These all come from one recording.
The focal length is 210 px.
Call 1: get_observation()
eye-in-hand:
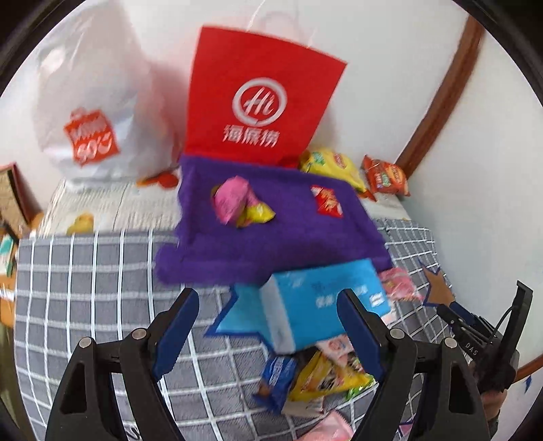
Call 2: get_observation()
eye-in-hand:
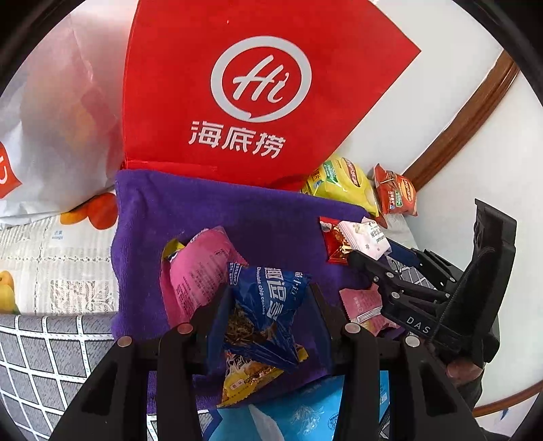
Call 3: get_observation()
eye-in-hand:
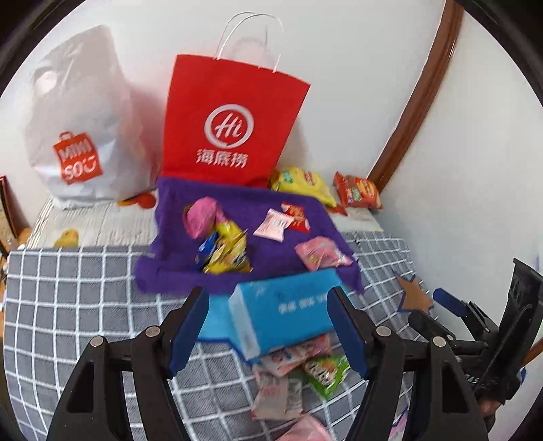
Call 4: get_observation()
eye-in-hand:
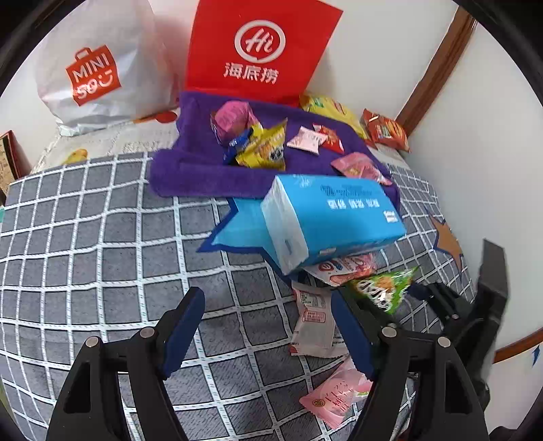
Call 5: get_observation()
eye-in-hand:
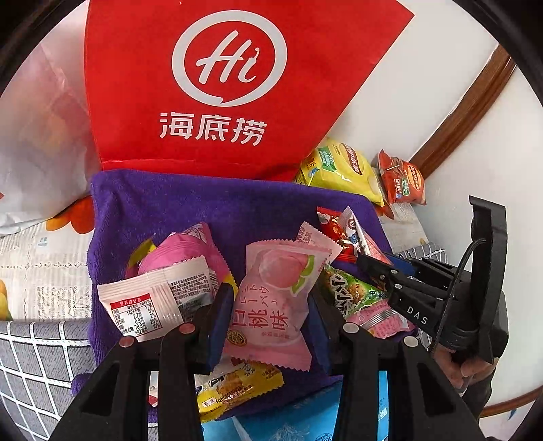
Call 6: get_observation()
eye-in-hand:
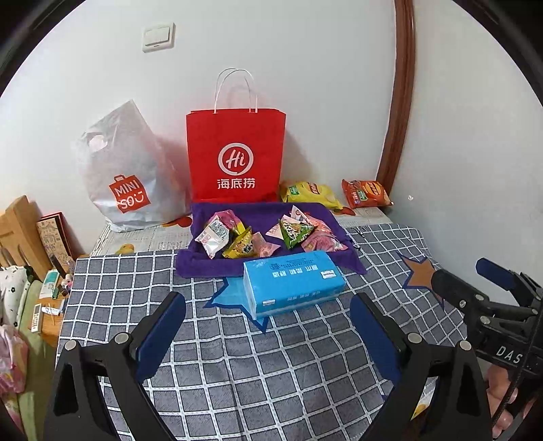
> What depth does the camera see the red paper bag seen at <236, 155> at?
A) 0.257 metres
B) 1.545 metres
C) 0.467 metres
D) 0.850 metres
C) 0.467 metres
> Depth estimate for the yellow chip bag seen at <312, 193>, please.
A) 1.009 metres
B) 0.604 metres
B) 0.604 metres
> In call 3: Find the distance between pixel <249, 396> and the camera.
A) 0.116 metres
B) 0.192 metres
B) 0.192 metres
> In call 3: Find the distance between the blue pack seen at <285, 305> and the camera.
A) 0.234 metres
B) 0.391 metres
A) 0.234 metres
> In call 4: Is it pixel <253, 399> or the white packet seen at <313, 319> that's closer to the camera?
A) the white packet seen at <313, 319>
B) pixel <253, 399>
B) pixel <253, 399>
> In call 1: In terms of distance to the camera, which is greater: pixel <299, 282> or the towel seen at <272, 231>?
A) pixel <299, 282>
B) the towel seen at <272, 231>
B) the towel seen at <272, 231>
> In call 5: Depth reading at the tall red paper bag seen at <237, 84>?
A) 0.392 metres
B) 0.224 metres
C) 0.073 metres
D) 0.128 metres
D) 0.128 metres
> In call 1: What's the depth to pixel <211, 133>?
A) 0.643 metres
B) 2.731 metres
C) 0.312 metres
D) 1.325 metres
C) 0.312 metres
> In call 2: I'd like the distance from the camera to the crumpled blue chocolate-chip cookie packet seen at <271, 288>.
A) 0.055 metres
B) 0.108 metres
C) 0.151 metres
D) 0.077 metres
B) 0.108 metres
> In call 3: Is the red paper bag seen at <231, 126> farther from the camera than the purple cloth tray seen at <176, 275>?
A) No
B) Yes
B) Yes
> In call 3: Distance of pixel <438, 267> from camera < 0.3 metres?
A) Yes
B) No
B) No
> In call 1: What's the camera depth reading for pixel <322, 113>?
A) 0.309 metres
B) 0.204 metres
A) 0.309 metres
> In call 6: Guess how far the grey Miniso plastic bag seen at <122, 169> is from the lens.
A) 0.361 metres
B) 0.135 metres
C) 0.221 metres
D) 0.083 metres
A) 0.361 metres
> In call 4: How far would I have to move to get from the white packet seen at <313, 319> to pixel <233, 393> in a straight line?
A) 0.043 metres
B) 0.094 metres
B) 0.094 metres
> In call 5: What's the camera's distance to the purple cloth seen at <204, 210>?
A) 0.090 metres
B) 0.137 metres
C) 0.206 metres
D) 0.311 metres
C) 0.206 metres
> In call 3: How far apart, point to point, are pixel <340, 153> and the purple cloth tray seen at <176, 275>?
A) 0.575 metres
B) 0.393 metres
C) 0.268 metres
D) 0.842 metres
A) 0.575 metres
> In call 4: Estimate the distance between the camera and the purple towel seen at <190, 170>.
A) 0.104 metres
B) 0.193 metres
B) 0.193 metres
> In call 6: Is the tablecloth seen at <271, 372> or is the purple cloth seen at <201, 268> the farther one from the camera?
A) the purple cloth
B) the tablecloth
A) the purple cloth
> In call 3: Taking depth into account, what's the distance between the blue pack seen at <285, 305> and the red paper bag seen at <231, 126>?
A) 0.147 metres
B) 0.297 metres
B) 0.297 metres
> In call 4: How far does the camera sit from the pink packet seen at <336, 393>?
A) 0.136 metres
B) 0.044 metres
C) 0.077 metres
A) 0.136 metres
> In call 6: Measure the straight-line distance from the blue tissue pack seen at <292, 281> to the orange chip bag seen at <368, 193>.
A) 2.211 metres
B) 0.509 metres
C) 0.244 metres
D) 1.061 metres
B) 0.509 metres
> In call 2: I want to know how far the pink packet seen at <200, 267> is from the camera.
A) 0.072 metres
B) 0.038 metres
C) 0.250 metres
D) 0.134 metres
D) 0.134 metres
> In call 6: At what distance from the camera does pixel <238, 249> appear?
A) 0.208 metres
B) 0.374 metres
B) 0.374 metres
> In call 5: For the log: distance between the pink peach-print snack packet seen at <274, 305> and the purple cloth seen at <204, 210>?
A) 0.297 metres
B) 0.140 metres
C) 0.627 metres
B) 0.140 metres
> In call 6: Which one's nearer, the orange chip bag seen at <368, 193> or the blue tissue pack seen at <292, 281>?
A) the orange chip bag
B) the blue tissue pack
B) the blue tissue pack
